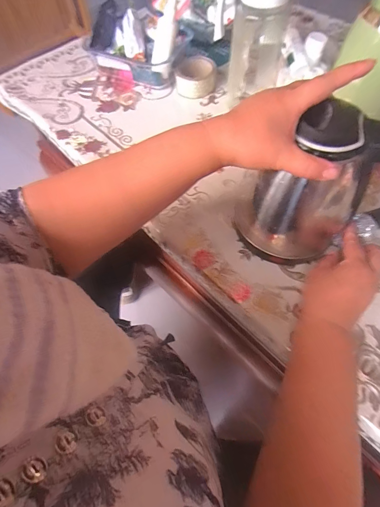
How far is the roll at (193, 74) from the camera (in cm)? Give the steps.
Edges: (195, 55), (195, 99)
Real span ≈ 9.5 cm
Span in the image = 99 - 55 = 44 px
Focal length ≈ 280 px
Distance = focal length × real span / span in the image = 280 × 9.5 / 44 = 60.5 cm
